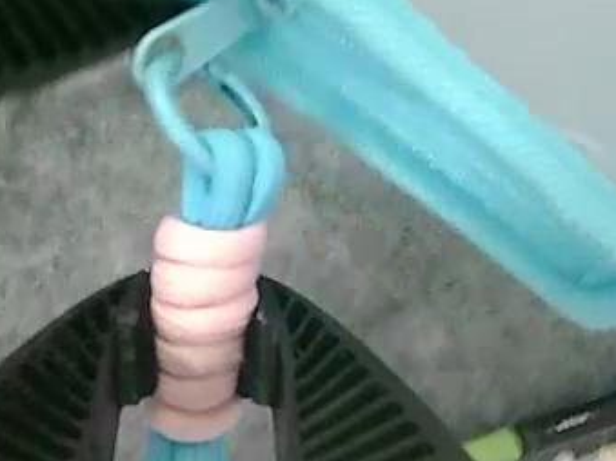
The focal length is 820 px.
The spot at pixel (242, 15) has a depth from the camera of 138 mm.
Seen from the camera, the spot at pixel (117, 293) lies at a depth of 125 mm.
Along the camera's viewing axis, the spot at pixel (6, 421) is 95 mm out.
